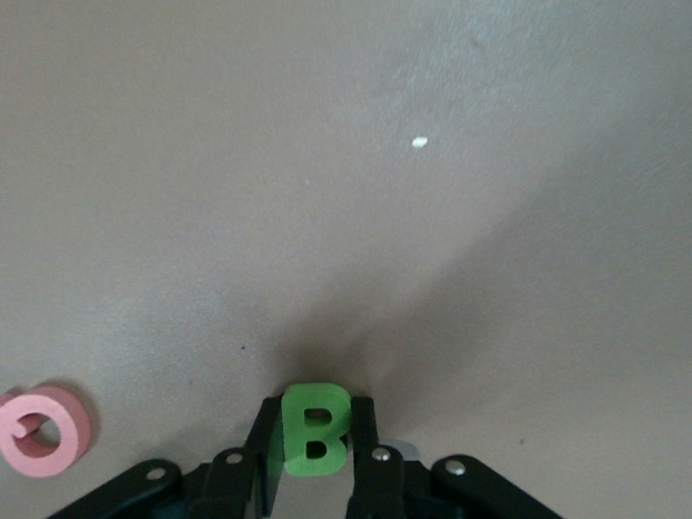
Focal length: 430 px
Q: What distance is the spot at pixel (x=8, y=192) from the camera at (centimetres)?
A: Roughly 15.8 cm
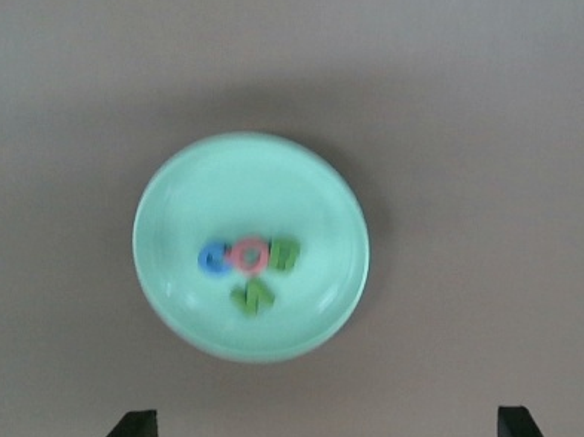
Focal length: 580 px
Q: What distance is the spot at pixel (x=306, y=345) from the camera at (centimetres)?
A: Roughly 50.7 cm
